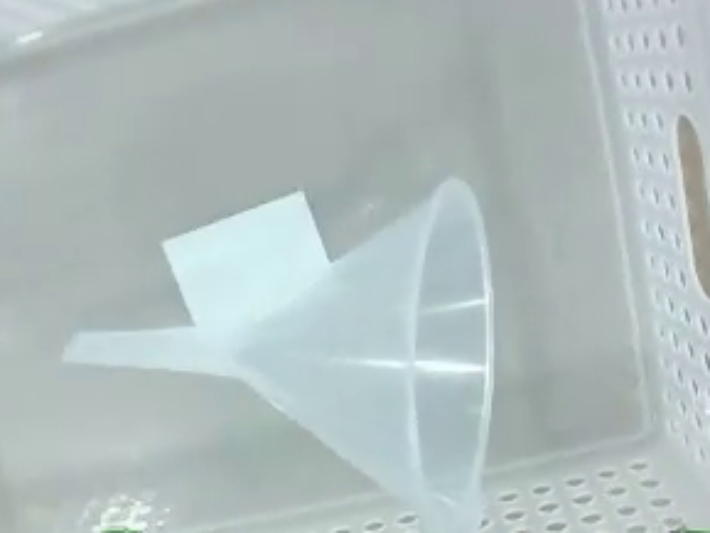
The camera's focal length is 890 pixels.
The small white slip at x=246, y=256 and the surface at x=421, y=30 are 95 millimetres apart.
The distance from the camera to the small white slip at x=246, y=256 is 300 millimetres.
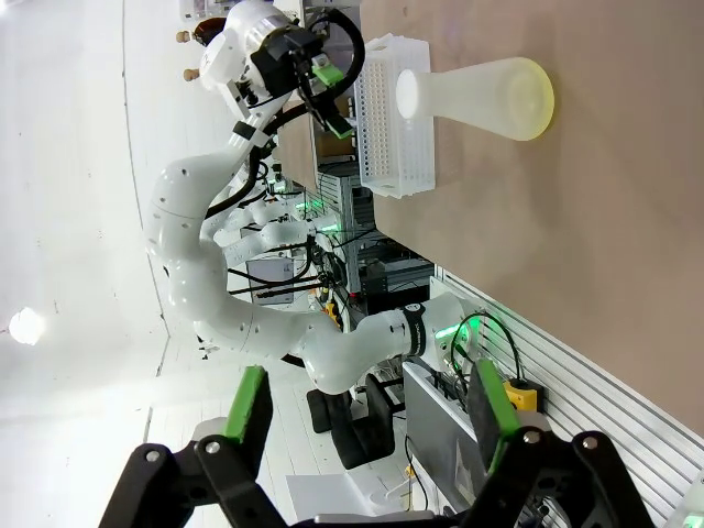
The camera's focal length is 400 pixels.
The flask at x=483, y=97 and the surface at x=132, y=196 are 3632 millimetres apart.
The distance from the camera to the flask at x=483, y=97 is 372 millimetres.
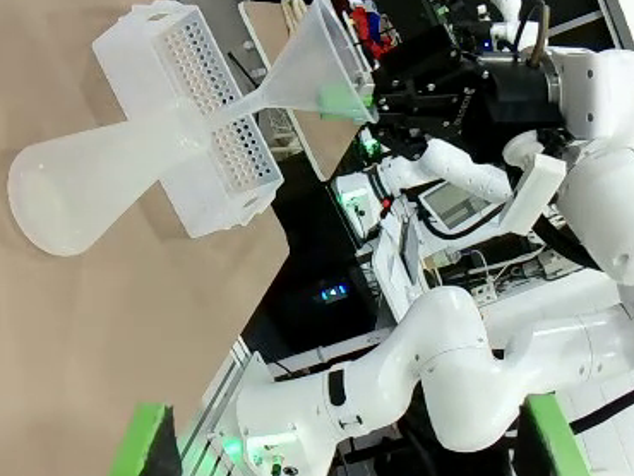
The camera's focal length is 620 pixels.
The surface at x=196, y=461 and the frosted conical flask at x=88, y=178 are 462 millimetres apart.
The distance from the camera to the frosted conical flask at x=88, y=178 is 498 millimetres.
